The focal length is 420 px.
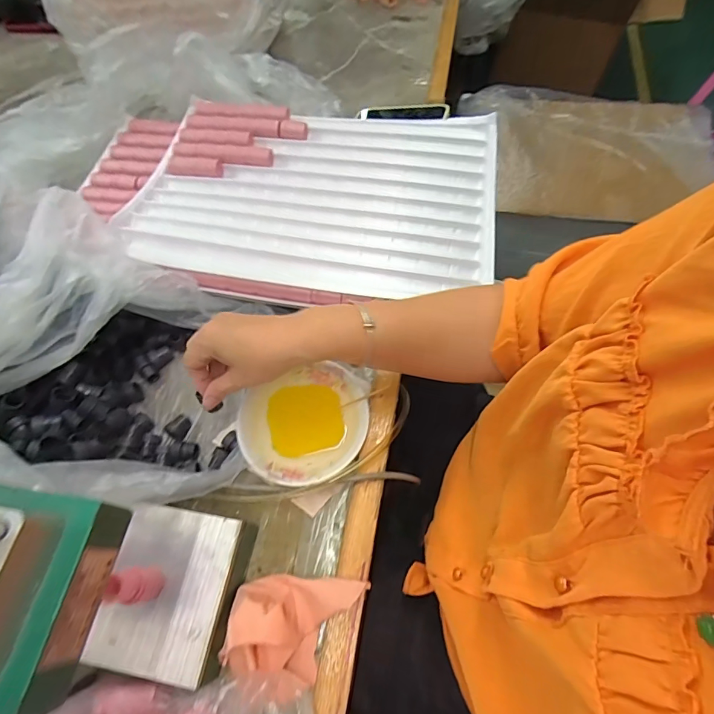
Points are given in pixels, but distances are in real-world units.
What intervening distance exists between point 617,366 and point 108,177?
653 mm

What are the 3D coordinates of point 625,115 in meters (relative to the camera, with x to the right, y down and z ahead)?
(0.635, -0.571, 0.984)

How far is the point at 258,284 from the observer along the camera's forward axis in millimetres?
463

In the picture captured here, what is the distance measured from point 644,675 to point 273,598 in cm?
28.8

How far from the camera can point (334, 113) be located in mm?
622

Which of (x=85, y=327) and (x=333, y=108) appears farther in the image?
(x=333, y=108)

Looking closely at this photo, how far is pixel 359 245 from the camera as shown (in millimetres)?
486

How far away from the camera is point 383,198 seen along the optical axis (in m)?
0.53

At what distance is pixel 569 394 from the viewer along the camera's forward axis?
0.797 ft

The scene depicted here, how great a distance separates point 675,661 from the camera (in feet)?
0.55

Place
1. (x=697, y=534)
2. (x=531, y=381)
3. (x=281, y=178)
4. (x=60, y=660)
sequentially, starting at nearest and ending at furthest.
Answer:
(x=697, y=534) < (x=60, y=660) < (x=531, y=381) < (x=281, y=178)

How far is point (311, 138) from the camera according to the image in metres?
0.58

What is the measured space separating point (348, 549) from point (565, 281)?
0.954 feet

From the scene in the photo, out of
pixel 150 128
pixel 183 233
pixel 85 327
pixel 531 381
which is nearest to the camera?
pixel 531 381

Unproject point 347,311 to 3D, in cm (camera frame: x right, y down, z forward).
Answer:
(-0.9, -4.0, 36.4)

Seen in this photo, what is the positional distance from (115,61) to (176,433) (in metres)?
0.53

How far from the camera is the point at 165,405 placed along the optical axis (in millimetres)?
474

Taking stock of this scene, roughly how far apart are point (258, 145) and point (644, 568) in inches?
23.86

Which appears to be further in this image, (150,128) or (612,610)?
(150,128)

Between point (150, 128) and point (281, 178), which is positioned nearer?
point (281, 178)

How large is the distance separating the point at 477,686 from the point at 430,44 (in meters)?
0.98

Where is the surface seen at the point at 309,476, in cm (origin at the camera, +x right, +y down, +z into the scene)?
(-4.7, 11.8, 41.3)

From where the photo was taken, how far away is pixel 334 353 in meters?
0.36
